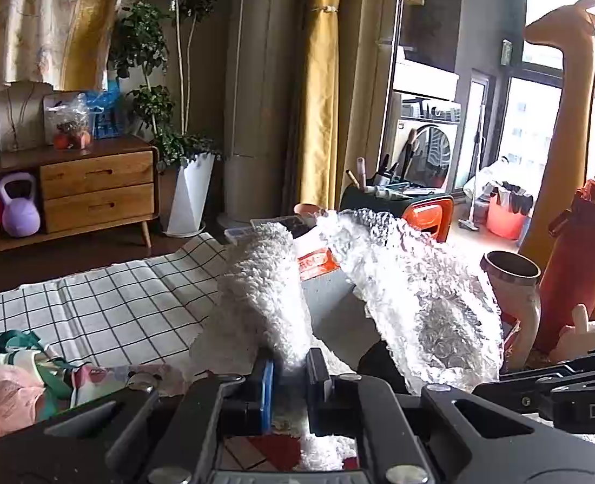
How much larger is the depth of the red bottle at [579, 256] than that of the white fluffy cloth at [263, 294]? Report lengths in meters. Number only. 0.34
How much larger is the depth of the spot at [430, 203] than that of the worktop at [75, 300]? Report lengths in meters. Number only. 0.16
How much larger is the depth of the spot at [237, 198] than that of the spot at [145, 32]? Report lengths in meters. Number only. 0.55
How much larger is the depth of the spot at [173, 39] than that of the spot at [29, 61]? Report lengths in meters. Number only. 0.32
